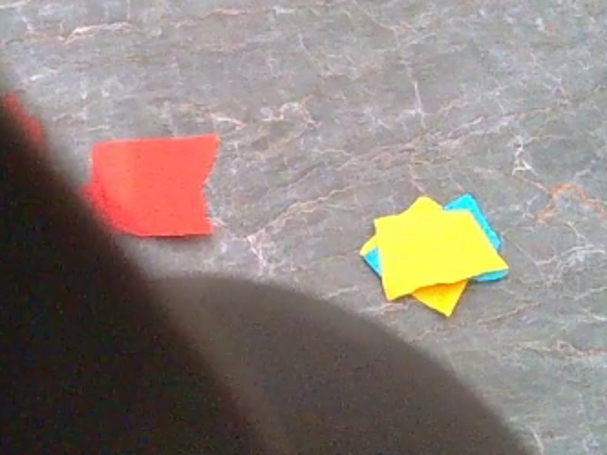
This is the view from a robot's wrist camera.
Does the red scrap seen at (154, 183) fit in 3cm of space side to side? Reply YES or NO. NO
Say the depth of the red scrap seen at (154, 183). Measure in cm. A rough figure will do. From the lens, the red scrap seen at (154, 183) is about 37cm away.
